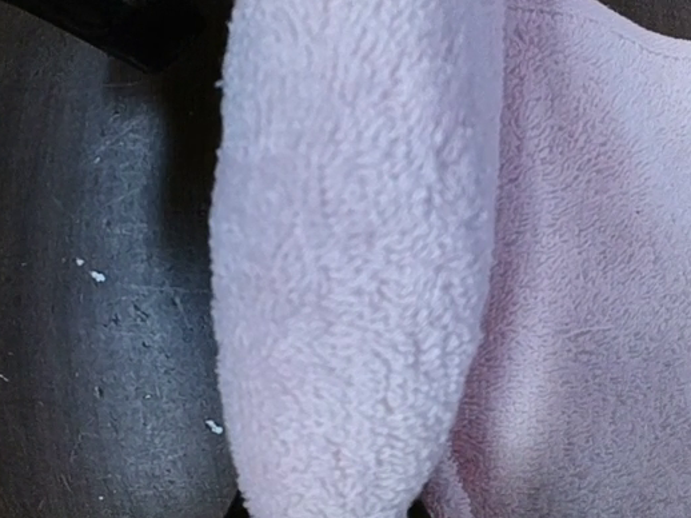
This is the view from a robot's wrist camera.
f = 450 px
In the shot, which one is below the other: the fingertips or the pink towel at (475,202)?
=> The fingertips
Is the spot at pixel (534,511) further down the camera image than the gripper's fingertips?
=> Yes
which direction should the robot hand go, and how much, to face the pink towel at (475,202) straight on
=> Right by 1.6 centimetres, up by 6.7 centimetres
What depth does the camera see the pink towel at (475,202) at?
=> 5.0 centimetres
